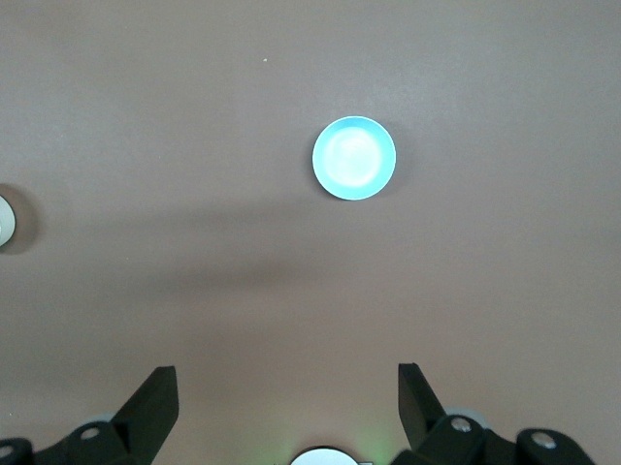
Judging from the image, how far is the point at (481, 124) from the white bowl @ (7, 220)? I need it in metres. 0.773
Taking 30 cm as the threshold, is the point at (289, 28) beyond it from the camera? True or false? true
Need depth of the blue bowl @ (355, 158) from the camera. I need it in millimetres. 584
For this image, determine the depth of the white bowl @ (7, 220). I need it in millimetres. 608
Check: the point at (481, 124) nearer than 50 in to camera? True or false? true
